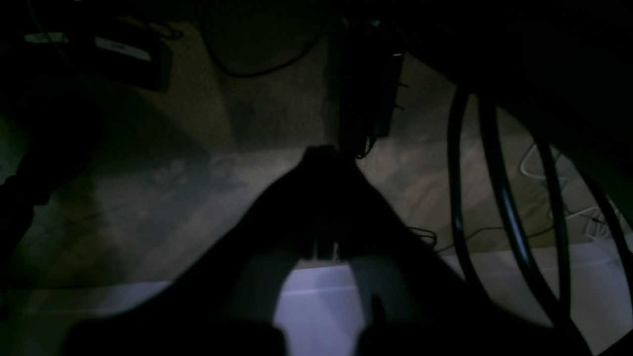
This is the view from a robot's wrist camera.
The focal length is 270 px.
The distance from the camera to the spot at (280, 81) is 590 mm.
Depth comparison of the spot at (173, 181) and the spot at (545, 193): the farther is the spot at (545, 193).
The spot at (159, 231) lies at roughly 931 mm from the camera.
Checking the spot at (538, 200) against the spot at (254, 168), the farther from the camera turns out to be the spot at (538, 200).
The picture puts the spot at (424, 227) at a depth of 1021 mm.
